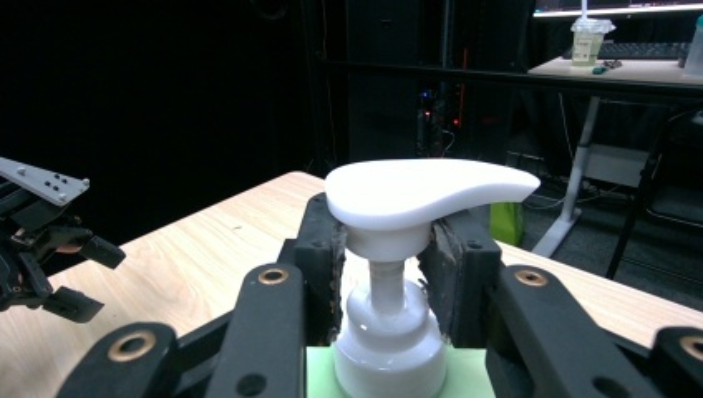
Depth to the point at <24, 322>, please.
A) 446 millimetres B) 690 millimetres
A)
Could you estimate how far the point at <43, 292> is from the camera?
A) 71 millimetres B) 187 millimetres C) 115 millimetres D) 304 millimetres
D)
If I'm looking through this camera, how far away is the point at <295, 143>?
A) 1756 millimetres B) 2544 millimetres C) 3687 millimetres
A)
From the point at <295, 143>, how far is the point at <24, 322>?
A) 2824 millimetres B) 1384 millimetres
B)
